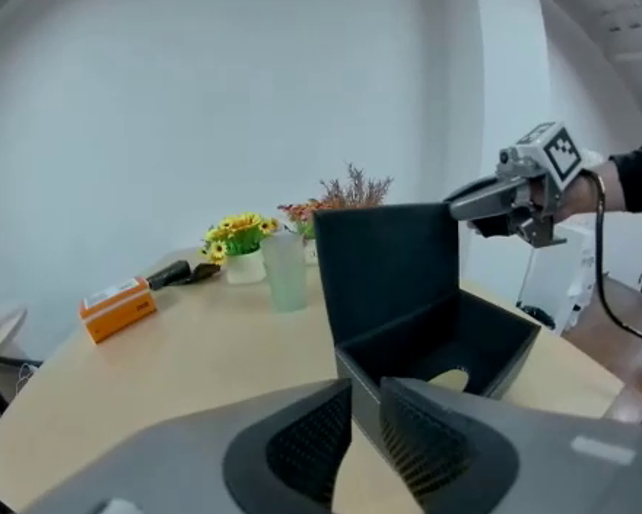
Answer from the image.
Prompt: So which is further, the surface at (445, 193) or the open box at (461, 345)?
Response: surface at (445, 193)

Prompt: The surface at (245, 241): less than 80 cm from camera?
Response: Yes.

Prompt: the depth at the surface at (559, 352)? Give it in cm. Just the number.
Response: 20.8

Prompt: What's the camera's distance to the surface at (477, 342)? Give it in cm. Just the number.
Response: 24.2

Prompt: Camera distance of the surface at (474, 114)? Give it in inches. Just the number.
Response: 28.1

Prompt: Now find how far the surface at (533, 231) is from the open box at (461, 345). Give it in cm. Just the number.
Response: 19.5

